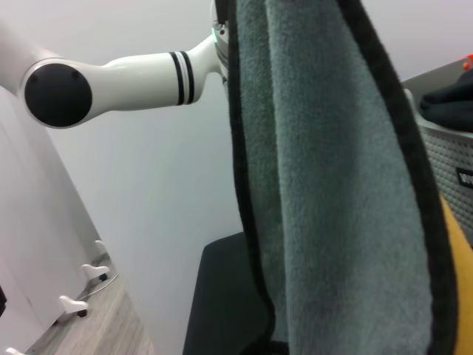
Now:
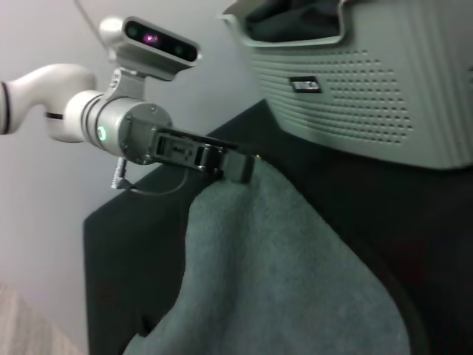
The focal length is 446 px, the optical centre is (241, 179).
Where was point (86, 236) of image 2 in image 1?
[202, 263]
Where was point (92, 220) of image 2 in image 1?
[211, 248]
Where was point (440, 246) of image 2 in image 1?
out of view
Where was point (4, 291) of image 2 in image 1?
[115, 281]
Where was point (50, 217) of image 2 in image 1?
[176, 234]
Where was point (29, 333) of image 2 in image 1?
[123, 327]
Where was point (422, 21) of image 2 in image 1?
out of view
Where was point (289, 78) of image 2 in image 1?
[455, 168]
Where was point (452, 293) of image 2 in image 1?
out of view
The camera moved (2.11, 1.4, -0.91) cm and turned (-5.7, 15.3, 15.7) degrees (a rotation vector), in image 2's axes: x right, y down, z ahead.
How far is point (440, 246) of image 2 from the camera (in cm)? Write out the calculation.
In image 1: out of view, so can't triangulate
Depth by eye ≈ 37.9 cm
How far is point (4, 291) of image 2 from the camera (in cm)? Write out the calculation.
In image 1: (115, 281)
Lens distortion: small
Corrected for the turn = (115, 281) rotated by (5.7, -15.3, -15.7) degrees = (10, 294)
Parallax in x = 10 - 4 = 6 px, too small to triangulate
Depth by eye ≈ 253.5 cm
